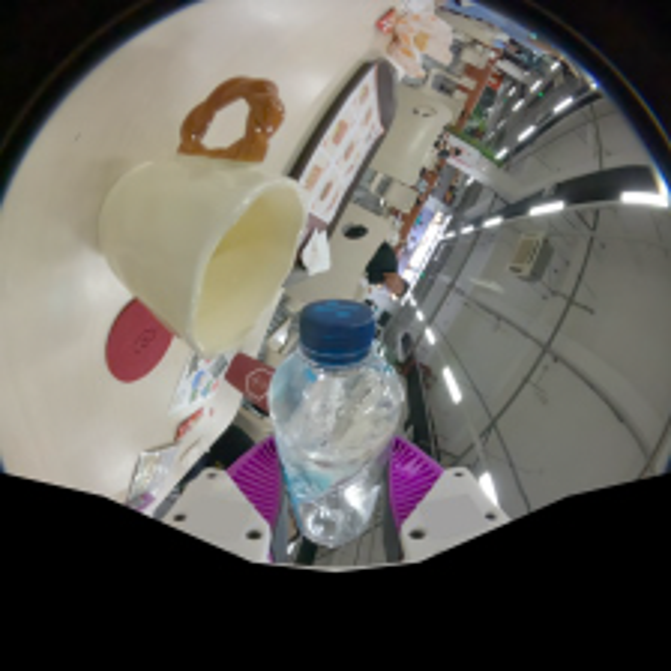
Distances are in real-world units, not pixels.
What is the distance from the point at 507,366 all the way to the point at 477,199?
17.837 feet

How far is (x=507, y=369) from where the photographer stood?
3.530 meters

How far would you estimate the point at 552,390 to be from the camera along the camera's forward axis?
2429mm

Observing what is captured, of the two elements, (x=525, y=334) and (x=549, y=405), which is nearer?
(x=549, y=405)

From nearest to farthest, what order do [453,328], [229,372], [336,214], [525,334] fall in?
[229,372] < [336,214] < [525,334] < [453,328]

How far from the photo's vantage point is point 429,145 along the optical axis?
1.937 ft

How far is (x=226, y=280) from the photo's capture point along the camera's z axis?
0.146m

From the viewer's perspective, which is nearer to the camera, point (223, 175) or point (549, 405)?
point (223, 175)

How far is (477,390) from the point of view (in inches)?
160.06

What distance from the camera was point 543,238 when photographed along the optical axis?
290.9 cm

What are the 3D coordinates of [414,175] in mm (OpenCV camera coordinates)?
(229, -468, 644)

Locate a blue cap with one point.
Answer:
(336,325)

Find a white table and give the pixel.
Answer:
(121, 121)

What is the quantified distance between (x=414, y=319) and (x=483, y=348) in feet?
12.923

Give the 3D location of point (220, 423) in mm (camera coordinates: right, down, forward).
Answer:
(-280, 215, 556)

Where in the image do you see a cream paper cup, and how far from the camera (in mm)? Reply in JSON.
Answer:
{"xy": [205, 235], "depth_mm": 72}

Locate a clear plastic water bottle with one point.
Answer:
(336, 414)

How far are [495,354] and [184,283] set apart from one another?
4.847m

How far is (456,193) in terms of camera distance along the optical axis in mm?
6265

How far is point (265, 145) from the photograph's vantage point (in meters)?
0.094

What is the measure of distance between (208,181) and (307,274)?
1.416ft
